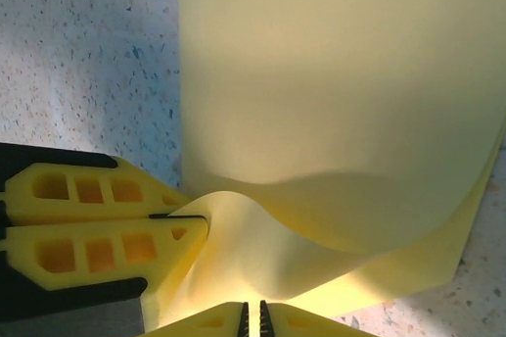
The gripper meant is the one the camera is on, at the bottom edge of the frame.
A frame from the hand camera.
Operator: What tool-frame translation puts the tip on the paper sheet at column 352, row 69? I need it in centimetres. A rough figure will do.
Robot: Right: 2 cm / up: 6 cm / forward: 3 cm.
